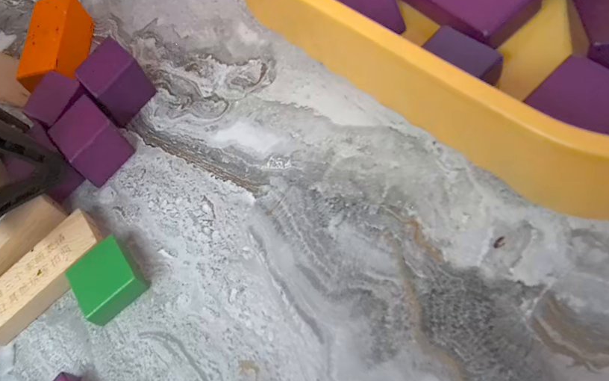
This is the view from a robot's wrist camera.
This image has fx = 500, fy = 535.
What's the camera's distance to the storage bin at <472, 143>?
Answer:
204 millimeters
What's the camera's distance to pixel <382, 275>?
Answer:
217 millimeters
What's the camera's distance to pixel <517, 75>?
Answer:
241 millimeters
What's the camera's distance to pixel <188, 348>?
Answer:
217 millimeters
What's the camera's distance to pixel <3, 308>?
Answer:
226 millimeters
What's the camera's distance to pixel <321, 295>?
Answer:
217 millimeters
